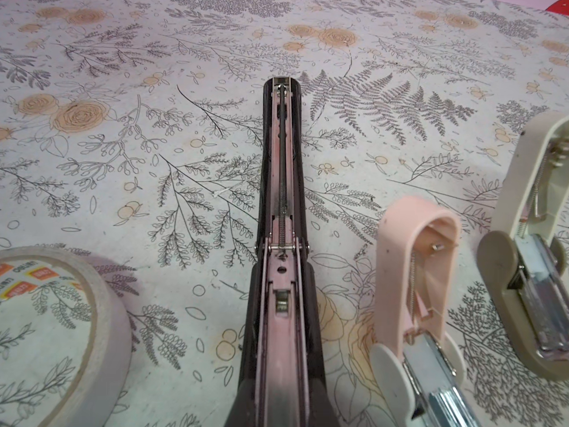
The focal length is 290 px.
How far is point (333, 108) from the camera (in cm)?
24.7
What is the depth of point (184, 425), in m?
0.117
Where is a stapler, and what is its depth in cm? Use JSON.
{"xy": [522, 258], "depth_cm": 14.3}
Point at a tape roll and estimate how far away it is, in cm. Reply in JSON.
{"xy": [1, 349], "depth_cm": 13.0}
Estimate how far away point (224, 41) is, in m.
0.308
